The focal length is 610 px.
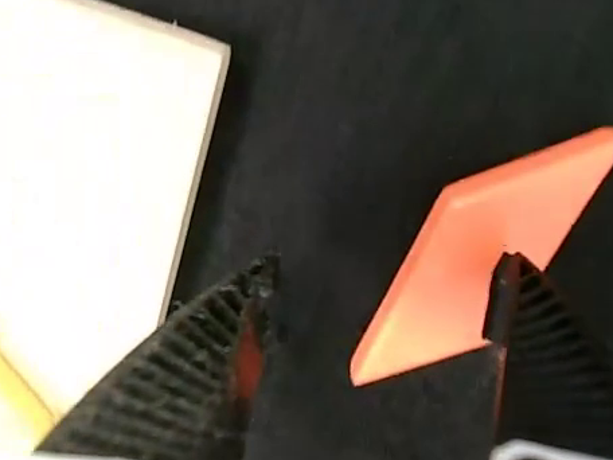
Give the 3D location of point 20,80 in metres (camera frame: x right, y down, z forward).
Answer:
(-0.055, -0.029, 0.119)

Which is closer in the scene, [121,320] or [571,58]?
[571,58]

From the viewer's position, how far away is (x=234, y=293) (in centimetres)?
11.5

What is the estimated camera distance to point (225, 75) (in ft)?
0.384

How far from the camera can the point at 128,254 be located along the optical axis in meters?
0.135

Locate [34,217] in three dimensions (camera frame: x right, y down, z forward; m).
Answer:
(-0.057, -0.003, 0.131)

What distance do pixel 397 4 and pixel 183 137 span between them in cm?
4.9

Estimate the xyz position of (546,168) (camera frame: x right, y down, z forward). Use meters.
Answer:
(0.047, -0.012, 0.118)

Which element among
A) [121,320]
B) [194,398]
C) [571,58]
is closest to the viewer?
[194,398]

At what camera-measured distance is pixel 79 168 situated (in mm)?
126

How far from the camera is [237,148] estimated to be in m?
0.125

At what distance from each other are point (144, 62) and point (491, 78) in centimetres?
6.7

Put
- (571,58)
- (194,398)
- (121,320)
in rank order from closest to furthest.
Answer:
(194,398) < (571,58) < (121,320)

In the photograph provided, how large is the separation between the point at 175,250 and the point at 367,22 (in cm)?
6.1

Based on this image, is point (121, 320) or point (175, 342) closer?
point (175, 342)

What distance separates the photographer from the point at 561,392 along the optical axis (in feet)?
0.296

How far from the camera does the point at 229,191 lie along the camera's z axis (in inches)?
5.09

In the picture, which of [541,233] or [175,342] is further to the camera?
[541,233]

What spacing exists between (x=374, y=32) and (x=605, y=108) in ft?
0.159

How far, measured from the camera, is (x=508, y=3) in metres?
0.111

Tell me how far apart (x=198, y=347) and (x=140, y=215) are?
0.039m

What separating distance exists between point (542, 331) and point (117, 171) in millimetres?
87

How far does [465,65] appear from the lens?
116 millimetres
